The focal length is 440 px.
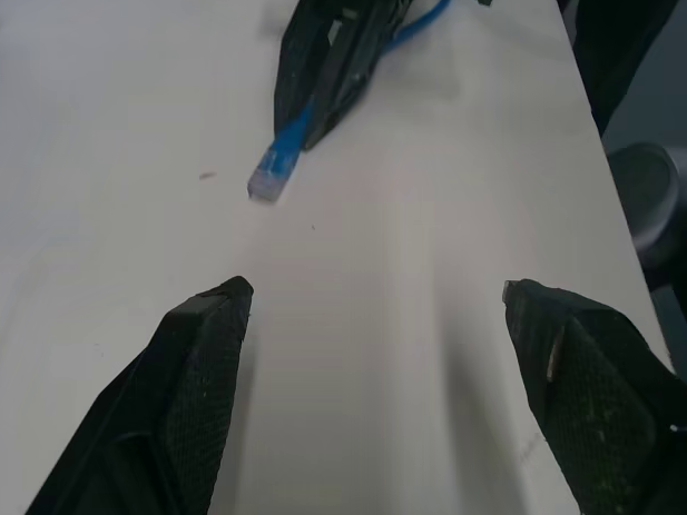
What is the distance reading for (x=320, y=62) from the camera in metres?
0.186

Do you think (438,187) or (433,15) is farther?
(433,15)

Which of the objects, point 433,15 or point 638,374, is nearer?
point 638,374

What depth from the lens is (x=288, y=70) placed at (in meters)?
0.179

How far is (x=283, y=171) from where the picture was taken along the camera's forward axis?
17.6 centimetres

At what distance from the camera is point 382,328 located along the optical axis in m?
0.145

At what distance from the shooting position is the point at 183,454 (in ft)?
0.211

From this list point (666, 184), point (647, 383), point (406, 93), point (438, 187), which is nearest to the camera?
point (647, 383)

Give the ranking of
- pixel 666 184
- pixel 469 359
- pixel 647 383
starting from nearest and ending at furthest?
pixel 647 383
pixel 469 359
pixel 666 184

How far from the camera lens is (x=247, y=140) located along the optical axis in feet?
0.633

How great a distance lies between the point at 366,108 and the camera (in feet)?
0.655

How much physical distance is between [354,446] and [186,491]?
69 mm

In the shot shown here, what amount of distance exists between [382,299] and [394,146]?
7.2 cm

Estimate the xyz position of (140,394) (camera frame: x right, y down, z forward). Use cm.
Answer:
(-2.9, 2.0, 6.3)

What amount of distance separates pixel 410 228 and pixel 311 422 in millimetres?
77

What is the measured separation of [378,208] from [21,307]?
0.134 metres

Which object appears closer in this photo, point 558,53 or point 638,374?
point 638,374

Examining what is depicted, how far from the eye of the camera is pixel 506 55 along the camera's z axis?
219 millimetres

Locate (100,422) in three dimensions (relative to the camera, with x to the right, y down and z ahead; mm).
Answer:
(-34, 23, 60)

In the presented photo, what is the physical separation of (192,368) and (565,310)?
63mm

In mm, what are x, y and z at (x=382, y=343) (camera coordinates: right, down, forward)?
(13, 28, 142)

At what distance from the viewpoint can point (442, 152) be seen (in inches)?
7.24

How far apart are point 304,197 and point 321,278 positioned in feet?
0.123
